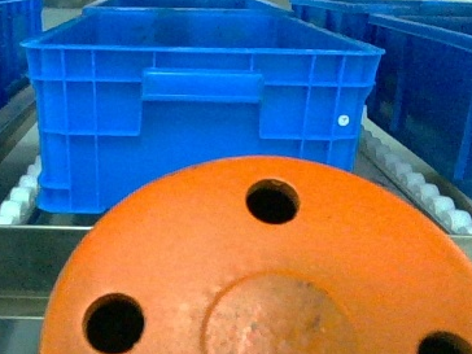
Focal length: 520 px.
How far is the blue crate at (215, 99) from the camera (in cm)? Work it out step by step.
Actual size ≈ 29.6 cm
Endpoints: (40, 116), (371, 84)
Apparent size = √((371 - 40)² + (116 - 84)²) = 333 px
Distance from the camera = focal length × actual size / apparent size = 520 × 29.6 / 333 = 46.2 cm
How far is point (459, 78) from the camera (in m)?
0.588
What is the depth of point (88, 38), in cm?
76.1
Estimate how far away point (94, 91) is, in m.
0.455
